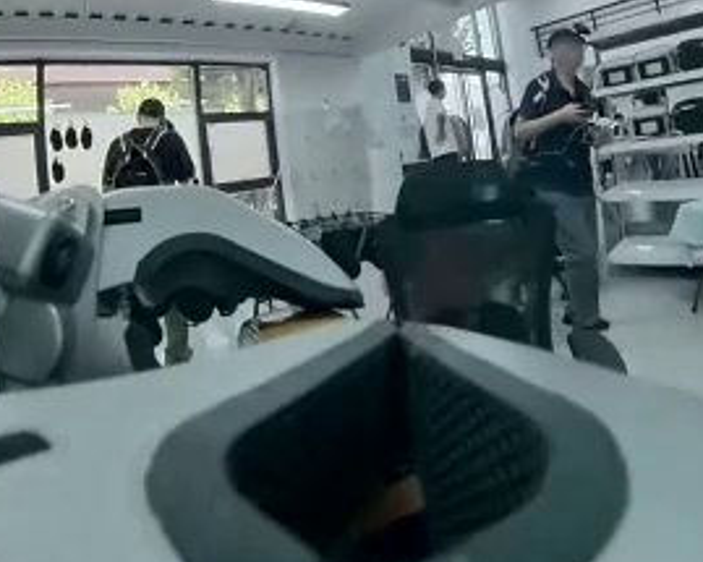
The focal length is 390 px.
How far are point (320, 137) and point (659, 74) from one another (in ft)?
11.798

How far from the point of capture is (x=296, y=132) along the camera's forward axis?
4.378 m

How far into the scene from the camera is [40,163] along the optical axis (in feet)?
11.018

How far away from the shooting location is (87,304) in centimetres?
14.8

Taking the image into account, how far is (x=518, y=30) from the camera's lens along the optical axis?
4.884m

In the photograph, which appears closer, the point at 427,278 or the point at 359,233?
the point at 427,278

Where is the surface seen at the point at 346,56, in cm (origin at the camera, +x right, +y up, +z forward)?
(-12.4, 274.8, 437.0)

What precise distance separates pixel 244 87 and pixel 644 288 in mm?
4519

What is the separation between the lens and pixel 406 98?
178.07 inches

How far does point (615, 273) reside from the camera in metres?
2.756

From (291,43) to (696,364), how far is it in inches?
186.18

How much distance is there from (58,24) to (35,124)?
0.995 m

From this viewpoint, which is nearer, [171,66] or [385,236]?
[385,236]

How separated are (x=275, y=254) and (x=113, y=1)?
13.136 ft

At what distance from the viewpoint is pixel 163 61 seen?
369.8cm

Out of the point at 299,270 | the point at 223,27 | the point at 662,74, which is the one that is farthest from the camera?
the point at 223,27

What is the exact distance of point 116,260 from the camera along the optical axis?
0.502 feet

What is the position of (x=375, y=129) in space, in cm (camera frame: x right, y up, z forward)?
(27.1, 187.0, 469.8)

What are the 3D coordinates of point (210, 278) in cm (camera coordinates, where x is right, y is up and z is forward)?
(-6.6, -0.1, 18.8)

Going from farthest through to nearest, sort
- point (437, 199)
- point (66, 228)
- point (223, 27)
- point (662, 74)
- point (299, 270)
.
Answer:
point (223, 27)
point (662, 74)
point (437, 199)
point (299, 270)
point (66, 228)

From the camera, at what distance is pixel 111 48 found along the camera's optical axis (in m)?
3.315

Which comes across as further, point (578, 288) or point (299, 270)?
point (578, 288)

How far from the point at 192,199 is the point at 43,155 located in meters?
4.492
